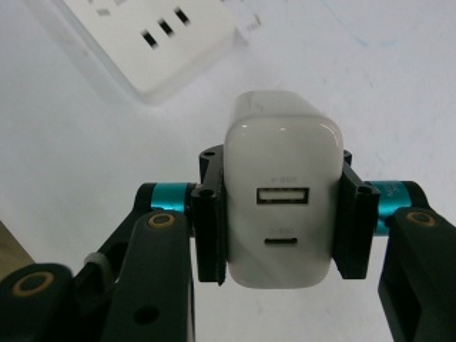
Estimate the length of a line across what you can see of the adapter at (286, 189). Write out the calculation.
Physical size ≈ 3.3 cm
Edges: (227, 189), (337, 189)
Apparent size = 337 − 227 = 110 px
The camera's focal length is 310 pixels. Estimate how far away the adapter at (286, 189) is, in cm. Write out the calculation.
Depth = focal length × physical size ÷ apparent size = 310 × 3.3 ÷ 110 = 9.3 cm
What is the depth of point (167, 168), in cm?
23.0
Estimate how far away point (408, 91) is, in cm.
25.4
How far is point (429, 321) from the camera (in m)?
0.055
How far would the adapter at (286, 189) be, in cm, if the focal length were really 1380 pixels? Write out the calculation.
Depth = focal length × physical size ÷ apparent size = 1380 × 3.3 ÷ 110 = 41.4 cm
